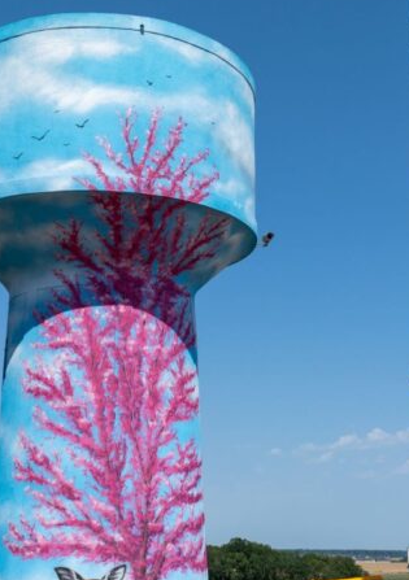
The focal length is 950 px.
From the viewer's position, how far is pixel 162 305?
15.4 m

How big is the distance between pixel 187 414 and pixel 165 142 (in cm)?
432

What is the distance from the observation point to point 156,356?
49.6ft

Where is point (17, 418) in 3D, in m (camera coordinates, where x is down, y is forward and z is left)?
(2.00, 14.68, 2.91)

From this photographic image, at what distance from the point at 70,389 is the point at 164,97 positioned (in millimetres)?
4792

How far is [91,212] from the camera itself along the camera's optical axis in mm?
14742

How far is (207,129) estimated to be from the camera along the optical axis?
15524 mm

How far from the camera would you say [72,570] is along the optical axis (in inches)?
544

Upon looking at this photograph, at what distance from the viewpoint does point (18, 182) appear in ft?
47.5

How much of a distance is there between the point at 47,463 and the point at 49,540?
1.15 meters

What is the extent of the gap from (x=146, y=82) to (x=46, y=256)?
3.12m

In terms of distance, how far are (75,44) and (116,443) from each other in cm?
616

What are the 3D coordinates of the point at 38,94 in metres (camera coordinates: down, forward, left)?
(-2.98, 14.90, 2.54)

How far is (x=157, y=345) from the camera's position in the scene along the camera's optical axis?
15175mm

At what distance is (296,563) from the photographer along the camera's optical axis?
75938mm

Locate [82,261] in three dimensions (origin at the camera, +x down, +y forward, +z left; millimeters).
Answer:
(-440, 15025, 1915)

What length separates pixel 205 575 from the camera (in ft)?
50.5

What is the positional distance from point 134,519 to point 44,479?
150 cm
